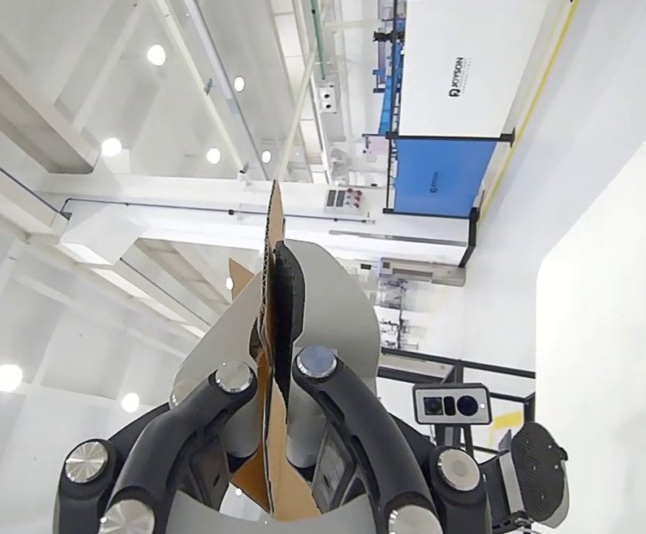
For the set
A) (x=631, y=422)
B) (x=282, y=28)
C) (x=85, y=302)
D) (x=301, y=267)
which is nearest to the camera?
(x=301, y=267)

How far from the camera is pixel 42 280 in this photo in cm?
329.1

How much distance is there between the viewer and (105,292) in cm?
396.0

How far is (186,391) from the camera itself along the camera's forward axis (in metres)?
0.085

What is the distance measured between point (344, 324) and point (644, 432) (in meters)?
0.476

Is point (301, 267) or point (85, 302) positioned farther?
point (85, 302)

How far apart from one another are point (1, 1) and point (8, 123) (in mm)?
913

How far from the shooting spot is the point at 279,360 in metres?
0.117

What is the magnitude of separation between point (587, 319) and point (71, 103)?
4.044 metres

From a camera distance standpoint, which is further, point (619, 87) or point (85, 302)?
point (85, 302)

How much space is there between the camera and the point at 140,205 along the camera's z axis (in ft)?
11.263

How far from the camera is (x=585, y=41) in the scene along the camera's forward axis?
7.290 feet

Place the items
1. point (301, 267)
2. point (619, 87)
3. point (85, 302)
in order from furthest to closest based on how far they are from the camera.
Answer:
1. point (85, 302)
2. point (619, 87)
3. point (301, 267)

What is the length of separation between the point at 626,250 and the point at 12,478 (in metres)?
4.243

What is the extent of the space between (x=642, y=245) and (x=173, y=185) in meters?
3.587

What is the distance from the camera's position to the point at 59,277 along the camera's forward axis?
3450mm

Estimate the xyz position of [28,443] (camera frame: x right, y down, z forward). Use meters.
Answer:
(-2.542, 1.518, 3.114)

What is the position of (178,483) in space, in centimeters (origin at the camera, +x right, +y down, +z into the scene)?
(-2.6, 3.8, 6.7)

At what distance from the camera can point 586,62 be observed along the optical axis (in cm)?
219.8

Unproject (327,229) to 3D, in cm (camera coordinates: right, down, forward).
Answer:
(-0.1, -40.2, 409.1)

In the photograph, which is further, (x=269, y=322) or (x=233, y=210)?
(x=233, y=210)

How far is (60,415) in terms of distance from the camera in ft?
11.220

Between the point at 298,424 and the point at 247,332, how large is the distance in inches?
1.05
